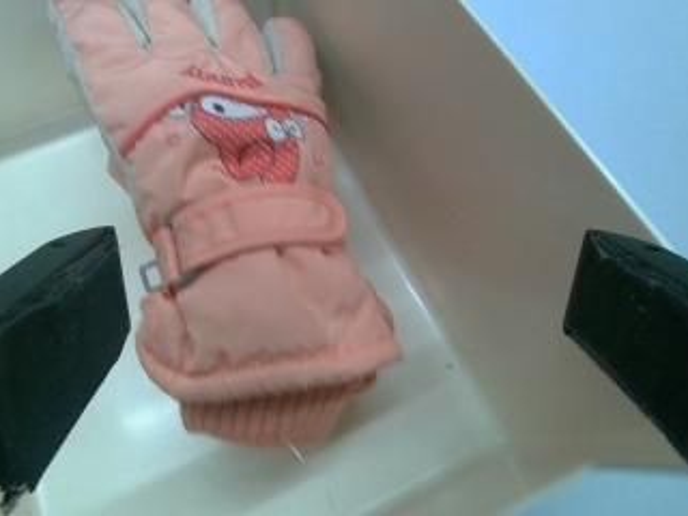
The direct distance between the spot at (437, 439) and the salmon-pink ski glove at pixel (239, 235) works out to 5.4 inches.
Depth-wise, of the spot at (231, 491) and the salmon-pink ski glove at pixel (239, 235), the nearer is the salmon-pink ski glove at pixel (239, 235).
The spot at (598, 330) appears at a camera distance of 3.4 inches.
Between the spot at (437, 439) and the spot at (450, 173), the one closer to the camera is the spot at (450, 173).
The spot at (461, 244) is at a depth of 7.9 inches.
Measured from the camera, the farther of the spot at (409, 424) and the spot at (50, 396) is the spot at (409, 424).
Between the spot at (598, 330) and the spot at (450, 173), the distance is 4.4 inches.
